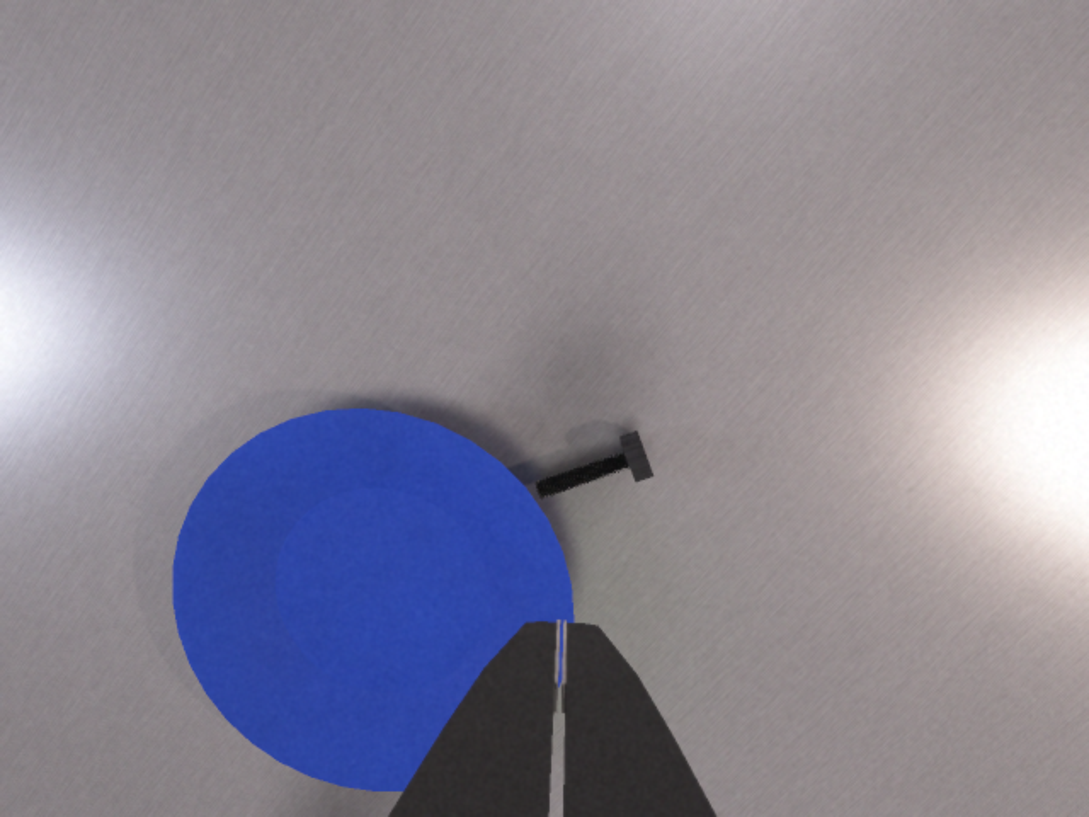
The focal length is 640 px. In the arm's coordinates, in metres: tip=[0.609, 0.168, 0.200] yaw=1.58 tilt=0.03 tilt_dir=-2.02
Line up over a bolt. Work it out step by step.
Bolt: pixel (601, 467)
Going straight down, the gripper lands at: (574, 475)
Gap right in the image ≈ 0.010 m
Gap up in the image ≈ 0.004 m
Image right, in the arm's axes = (cos(yaw), sin(yaw)) = (cos(1.58), sin(1.58)) = (-0.009, 1.000)
Image up, in the arm's axes = (-sin(yaw), cos(yaw)) = (-1.000, -0.009)
Move = gap right × image right + gap up × image up = 0.010 × (-0.009, 1.000) + 0.004 × (-1.000, -0.009) = (-0.004, 0.010) m
Target = tip + move = (0.609, 0.168) + (-0.004, 0.010) = (0.605, 0.178) m
Length of the move = √((-0.004)² + 0.010²) = 0.011 m
Lined up to begin with (within 0.02 m)? 0.011 < 0.02, so yes
